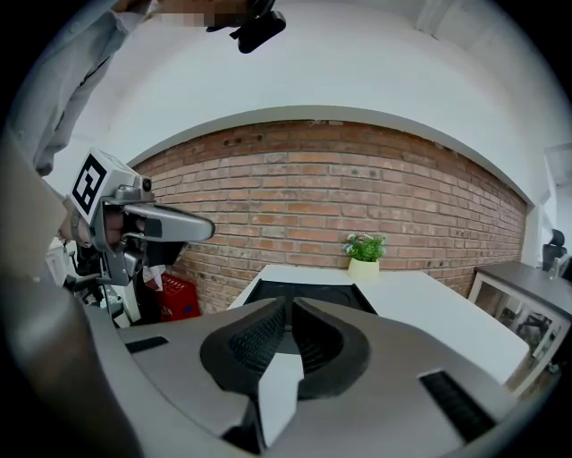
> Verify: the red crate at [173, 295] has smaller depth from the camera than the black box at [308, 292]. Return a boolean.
False
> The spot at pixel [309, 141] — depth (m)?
About 0.57 m.
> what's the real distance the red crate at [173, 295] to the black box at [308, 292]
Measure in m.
About 0.84 m.
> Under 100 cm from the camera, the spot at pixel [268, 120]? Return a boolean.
True
